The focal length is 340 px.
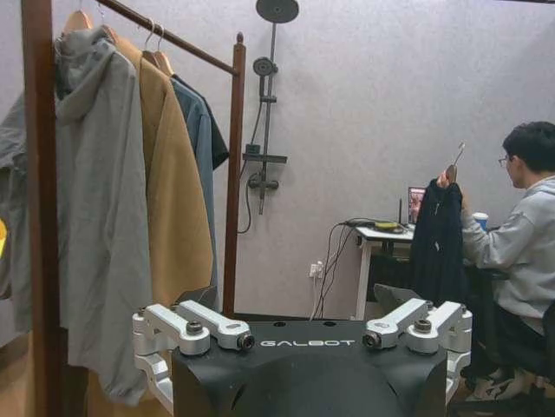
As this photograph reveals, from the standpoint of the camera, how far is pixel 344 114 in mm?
2146

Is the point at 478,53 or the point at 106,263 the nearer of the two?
the point at 106,263

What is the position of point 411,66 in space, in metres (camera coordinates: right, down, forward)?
(0.827, -0.911, 2.112)

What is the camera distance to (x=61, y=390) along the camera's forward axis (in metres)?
0.747

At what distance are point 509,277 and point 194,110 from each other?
1.287 m

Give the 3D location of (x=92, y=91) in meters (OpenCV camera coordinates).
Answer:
(-0.348, -0.226, 0.633)

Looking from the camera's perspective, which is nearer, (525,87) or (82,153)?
(82,153)

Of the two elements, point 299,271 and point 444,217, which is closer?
point 444,217

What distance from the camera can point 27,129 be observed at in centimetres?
65.5

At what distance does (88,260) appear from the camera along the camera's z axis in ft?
2.174

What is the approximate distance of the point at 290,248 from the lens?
7.382ft

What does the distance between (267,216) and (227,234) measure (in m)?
0.851

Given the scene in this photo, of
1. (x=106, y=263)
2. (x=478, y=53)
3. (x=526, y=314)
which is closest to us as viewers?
(x=106, y=263)

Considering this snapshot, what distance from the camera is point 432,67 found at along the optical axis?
211.3cm

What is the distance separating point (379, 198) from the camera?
2.214m

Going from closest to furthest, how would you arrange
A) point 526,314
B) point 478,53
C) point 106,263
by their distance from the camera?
point 106,263 → point 526,314 → point 478,53

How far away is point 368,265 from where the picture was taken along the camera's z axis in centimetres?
201.3

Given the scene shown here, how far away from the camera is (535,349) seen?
1.235m

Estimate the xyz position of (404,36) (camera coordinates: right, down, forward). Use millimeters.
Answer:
(777, -1084, 2090)

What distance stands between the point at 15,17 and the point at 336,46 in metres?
1.928

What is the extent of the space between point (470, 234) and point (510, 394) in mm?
765

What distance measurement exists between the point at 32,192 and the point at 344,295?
1948 millimetres

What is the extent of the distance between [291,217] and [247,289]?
22.27 inches
